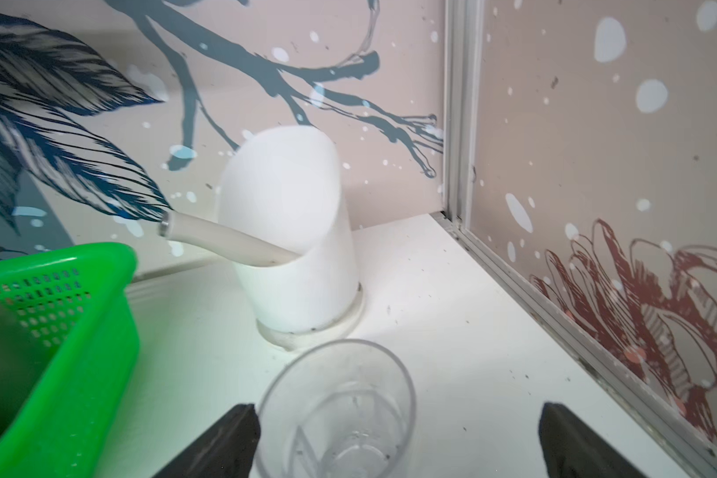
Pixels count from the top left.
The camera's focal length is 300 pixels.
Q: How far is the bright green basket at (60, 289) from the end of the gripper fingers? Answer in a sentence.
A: The separation between the fingertips and the bright green basket measures 38.1 centimetres.
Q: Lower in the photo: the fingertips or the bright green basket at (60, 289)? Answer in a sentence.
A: The fingertips are lower in the photo.
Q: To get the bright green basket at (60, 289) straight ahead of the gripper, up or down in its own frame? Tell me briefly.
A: Move down.
